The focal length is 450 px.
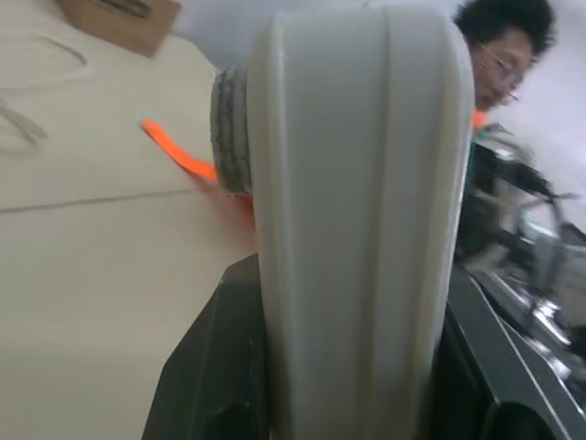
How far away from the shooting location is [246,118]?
0.062 metres

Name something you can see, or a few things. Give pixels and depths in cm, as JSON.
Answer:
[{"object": "box", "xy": [355, 244], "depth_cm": 5.9}]

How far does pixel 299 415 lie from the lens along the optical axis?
0.063 metres

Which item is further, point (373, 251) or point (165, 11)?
point (165, 11)

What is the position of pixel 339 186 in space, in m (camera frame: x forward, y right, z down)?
(0.058, 0.006, -0.004)

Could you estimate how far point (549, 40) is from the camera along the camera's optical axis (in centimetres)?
88.2

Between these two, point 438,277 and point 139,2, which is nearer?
point 438,277

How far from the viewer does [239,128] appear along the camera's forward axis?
6.2 cm

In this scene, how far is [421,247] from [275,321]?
0.022 m

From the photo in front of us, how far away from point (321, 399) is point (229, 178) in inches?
1.36

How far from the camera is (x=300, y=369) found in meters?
0.061

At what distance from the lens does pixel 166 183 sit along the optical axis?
1.349ft

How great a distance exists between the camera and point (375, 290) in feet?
0.193

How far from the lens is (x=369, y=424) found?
64 millimetres

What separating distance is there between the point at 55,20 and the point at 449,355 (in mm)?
599

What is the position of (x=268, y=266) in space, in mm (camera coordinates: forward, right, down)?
(60, -3, 6)

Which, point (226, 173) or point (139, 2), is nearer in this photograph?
point (226, 173)
